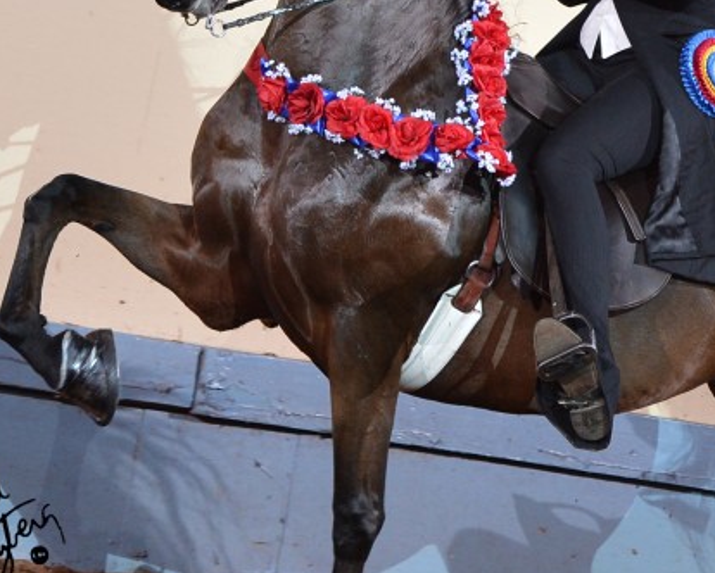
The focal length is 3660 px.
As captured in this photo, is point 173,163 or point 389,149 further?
point 173,163

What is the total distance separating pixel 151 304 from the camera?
40.9 ft

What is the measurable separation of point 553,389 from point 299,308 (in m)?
0.65

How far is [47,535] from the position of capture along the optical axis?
11939 mm

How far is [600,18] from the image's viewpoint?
960cm

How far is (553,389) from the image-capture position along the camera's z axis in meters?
8.93

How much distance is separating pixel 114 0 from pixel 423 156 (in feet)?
11.8

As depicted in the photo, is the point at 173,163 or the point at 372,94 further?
the point at 173,163

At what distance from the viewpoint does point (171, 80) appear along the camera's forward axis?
40.6 ft

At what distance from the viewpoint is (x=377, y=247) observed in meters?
8.77

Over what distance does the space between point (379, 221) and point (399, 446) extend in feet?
12.6

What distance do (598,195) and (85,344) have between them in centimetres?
133

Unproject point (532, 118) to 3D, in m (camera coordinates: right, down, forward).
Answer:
(0.45, -0.43, 9.33)

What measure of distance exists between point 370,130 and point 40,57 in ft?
11.8

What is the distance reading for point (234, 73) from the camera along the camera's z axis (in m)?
12.4

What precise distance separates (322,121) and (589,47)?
1.20 metres

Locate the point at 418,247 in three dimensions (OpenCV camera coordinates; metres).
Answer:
(0.15, -0.09, 8.85)

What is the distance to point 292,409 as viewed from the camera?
12305 mm

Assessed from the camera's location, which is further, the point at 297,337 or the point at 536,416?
the point at 536,416

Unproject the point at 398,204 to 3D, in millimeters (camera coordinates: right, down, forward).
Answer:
(97, -197, 8808)

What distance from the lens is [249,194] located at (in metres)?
8.72
